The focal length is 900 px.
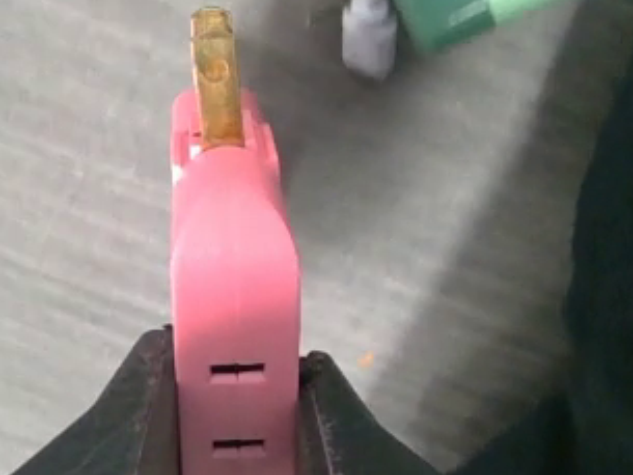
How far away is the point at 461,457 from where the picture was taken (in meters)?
0.215

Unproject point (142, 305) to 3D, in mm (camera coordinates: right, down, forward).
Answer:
(-40, 16, 203)

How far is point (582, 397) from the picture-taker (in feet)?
0.512

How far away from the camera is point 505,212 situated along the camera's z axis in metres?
0.188

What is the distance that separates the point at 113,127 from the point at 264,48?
0.036 metres

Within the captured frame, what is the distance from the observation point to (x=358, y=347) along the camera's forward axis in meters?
0.204

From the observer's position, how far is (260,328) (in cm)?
11.6

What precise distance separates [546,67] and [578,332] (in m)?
0.051

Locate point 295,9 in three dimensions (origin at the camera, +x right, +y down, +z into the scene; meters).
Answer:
(-0.004, -0.044, 0.173)

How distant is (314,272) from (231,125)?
0.072m

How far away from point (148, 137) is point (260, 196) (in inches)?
3.04

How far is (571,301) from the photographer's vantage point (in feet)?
0.543

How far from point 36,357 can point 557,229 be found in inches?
4.82

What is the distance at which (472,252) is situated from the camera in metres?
0.193

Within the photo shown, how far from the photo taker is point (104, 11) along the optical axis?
0.175 meters

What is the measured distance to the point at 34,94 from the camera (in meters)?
0.183

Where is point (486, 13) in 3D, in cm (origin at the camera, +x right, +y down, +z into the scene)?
(2.7, -3.6, 14.5)

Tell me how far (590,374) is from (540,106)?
2.16 inches
